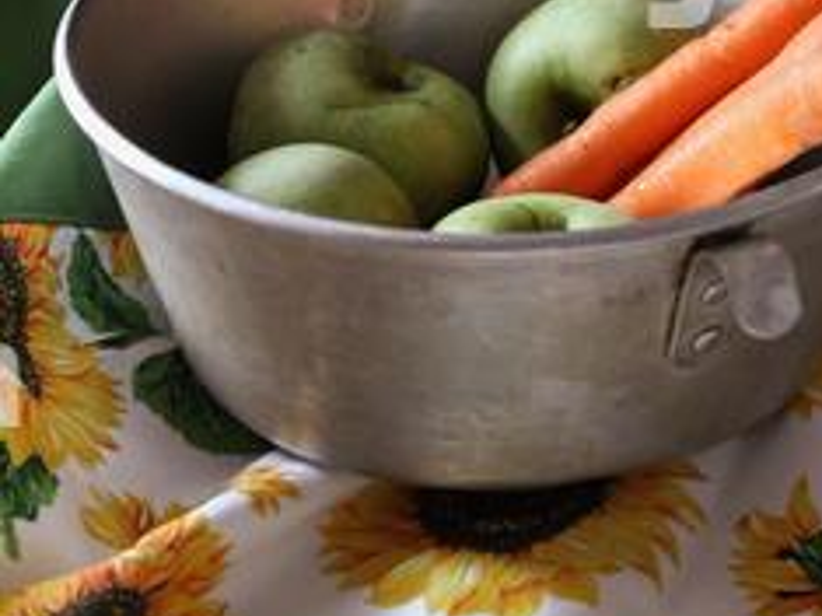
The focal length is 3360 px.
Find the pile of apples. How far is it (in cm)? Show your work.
Position in the image: (435, 120)
Edges: (222, 176), (687, 36)
Size in the image = √((687 − 222)² + (176 − 36)²) = 486 px
True size ≈ 13.7 cm
Depth = focal length × true size ÷ size in the image = 3360 × 13.7 ÷ 486 = 94.7 cm
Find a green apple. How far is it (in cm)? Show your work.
Position in the image: (365, 113)
Edges: (246, 71), (487, 155)
Size in the image = √((487 − 246)² + (155 − 71)²) = 255 px
True size ≈ 7.2 cm
Depth = focal length × true size ÷ size in the image = 3360 × 7.2 ÷ 255 = 94.9 cm
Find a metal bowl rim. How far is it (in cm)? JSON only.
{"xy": [421, 236], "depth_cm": 81.6}
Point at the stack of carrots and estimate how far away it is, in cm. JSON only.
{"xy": [795, 33], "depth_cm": 92.3}
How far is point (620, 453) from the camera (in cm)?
87.2
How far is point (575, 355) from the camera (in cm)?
84.0
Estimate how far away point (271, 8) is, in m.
0.990
